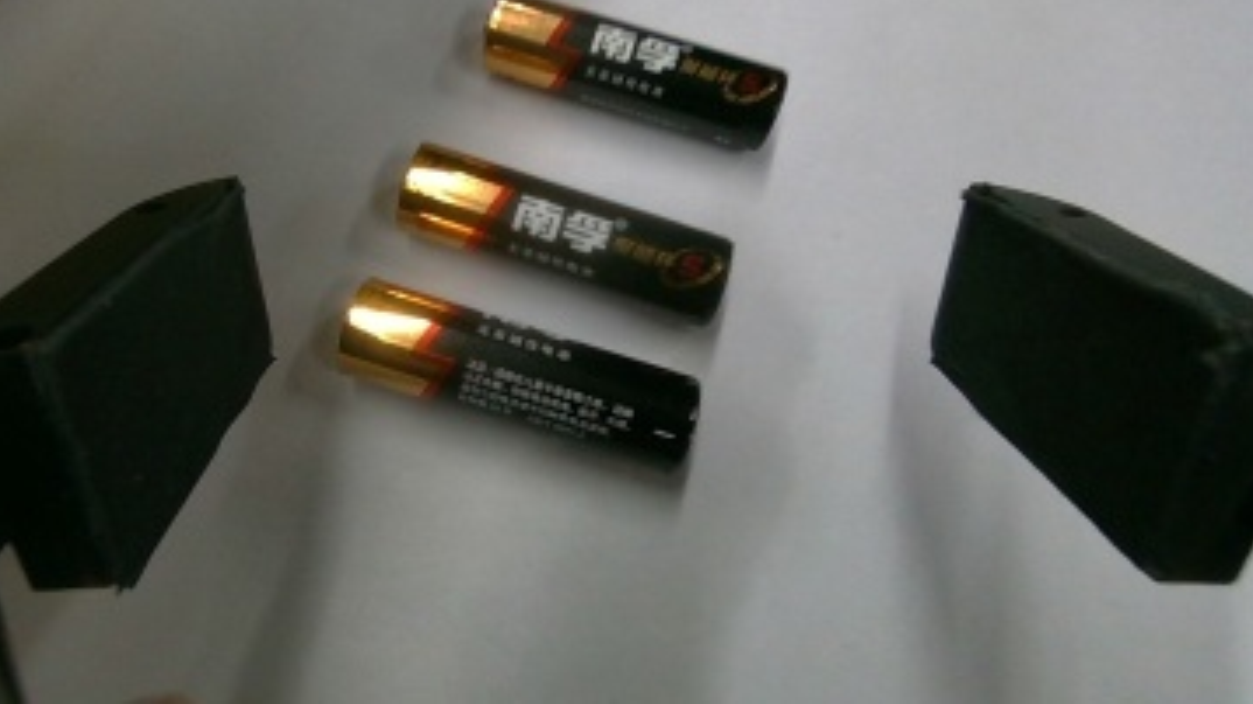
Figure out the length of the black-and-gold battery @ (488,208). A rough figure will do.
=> 5 centimeters
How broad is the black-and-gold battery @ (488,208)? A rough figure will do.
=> 1 centimeter
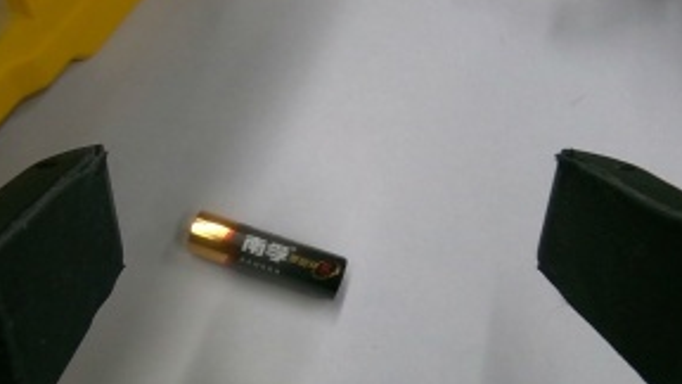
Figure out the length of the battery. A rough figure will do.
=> 5 centimeters
